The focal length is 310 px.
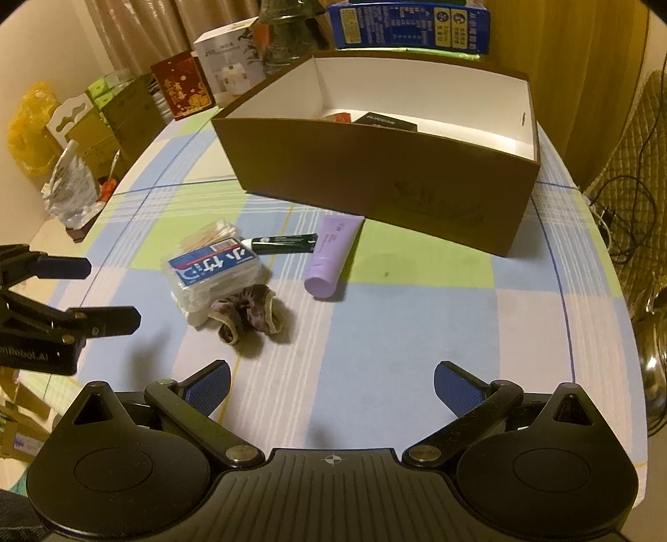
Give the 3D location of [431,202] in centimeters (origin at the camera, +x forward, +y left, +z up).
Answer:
(27.1, -9.2, 8.0)

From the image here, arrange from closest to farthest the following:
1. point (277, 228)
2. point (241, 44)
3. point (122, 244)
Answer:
point (277, 228)
point (122, 244)
point (241, 44)

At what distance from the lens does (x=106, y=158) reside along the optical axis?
96.5 cm

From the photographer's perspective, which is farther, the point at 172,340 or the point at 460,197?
the point at 172,340

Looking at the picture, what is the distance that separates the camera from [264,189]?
1.236 ft

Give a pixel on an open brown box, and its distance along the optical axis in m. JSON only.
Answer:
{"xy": [384, 175], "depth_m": 0.271}

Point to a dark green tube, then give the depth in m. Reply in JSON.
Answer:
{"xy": [286, 244], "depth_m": 0.320}

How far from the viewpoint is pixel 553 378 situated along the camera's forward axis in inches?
8.11

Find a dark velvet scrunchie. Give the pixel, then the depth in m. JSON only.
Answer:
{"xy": [247, 314], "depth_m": 0.261}

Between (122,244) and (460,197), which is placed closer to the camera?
(460,197)

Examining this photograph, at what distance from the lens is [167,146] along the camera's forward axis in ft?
1.79

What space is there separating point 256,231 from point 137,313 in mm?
206

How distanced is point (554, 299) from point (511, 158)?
0.14 metres

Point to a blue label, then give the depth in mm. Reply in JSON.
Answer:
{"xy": [214, 271], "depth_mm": 266}

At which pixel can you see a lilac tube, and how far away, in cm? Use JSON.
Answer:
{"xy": [333, 254], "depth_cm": 28.4}

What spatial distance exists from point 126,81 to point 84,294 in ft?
4.43

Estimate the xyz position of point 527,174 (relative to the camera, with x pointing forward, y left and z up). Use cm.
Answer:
(19.3, -14.9, 8.7)

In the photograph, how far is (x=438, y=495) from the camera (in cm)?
4.4

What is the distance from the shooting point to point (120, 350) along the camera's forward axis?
29.2cm

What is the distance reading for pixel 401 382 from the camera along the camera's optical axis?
233mm

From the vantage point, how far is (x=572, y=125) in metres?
0.59

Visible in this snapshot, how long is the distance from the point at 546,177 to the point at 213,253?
426 millimetres
